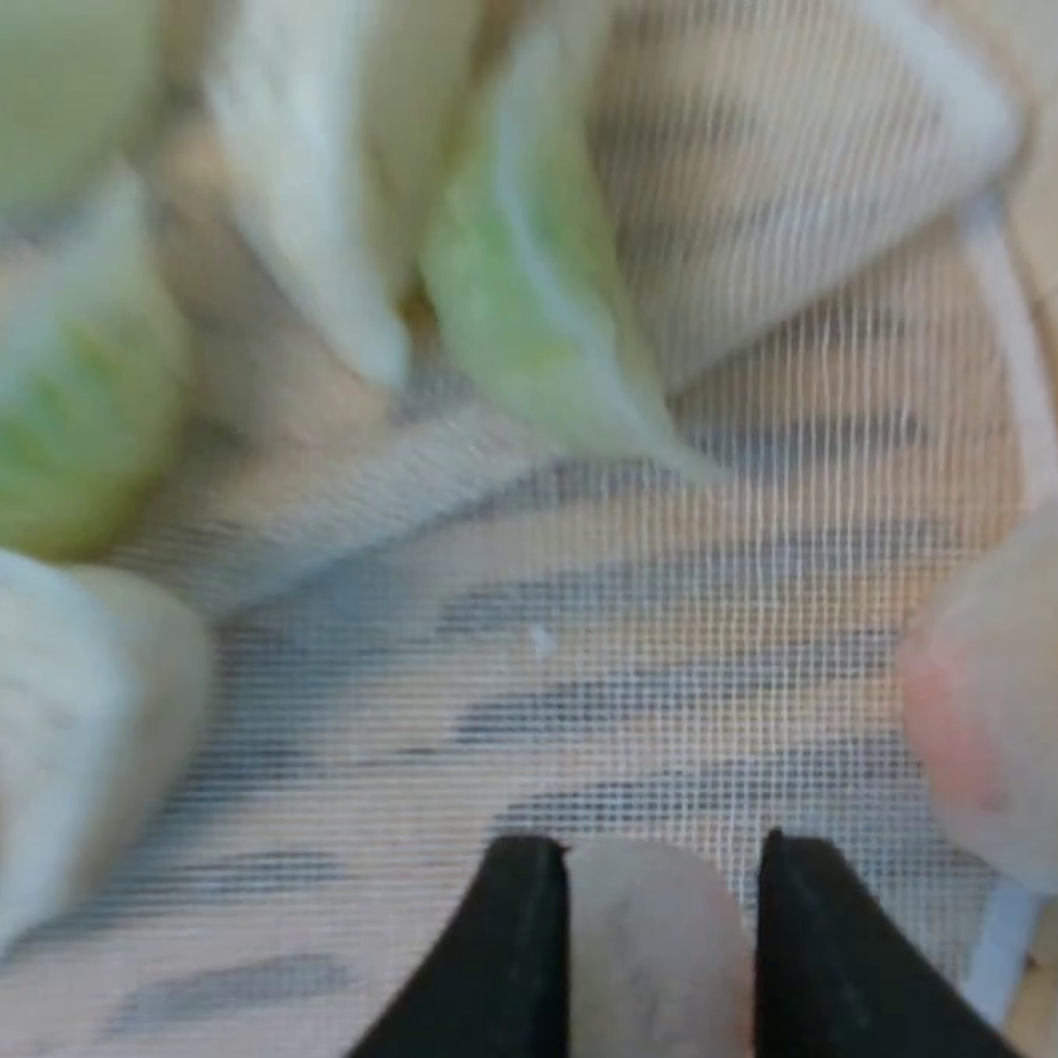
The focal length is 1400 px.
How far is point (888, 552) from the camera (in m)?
0.17
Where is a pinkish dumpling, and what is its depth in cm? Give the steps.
Pixel: (1012, 716)
Edges: (979, 558), (1046, 895)
Span in pixels = √((1046 − 979)² + (895 − 558)²) = 344 px
Actual span ≈ 4.0 cm
Depth = focal length × actual span / span in pixels = 1400 × 4.0 / 344 = 16.3 cm
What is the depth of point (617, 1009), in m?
0.11
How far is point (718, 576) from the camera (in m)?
0.17
